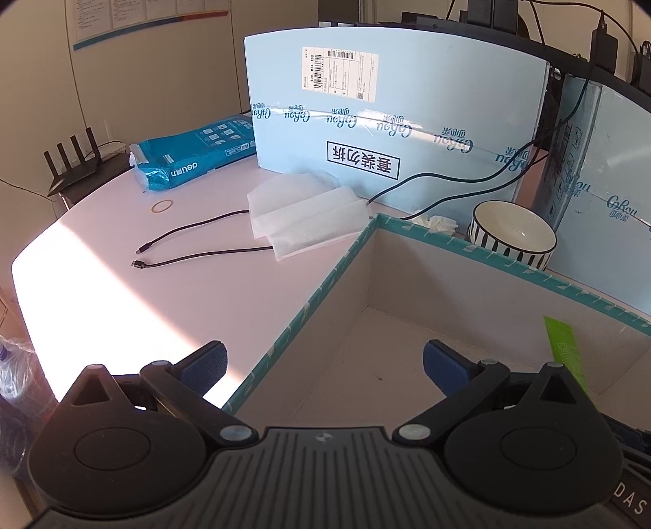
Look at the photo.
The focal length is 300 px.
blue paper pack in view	yes
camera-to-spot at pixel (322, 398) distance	249 millimeters
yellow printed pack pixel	yellow printed pack not visible
